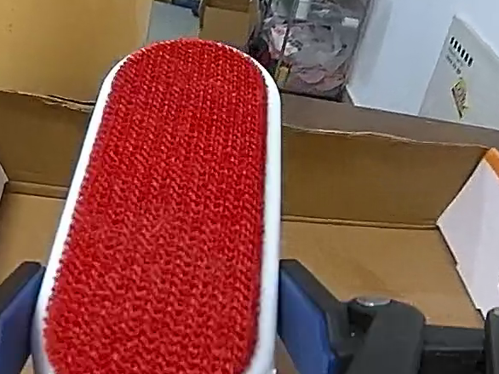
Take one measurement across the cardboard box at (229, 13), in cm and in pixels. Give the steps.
Physical span ≈ 19.4 cm
Endpoints: (201, 5), (257, 21)
Apparent span = √((257 − 201)² + (21 − 5)²) = 58 px
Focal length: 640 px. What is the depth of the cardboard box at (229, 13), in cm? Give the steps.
Depth = focal length × physical span / apparent span = 640 × 19.4 / 58 = 214.1 cm
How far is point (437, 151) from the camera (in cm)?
37.4
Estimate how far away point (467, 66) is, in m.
1.318
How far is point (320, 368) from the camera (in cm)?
10.2
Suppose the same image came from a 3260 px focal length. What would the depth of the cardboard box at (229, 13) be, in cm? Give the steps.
Depth = focal length × physical span / apparent span = 3260 × 19.4 / 58 = 1090.4 cm
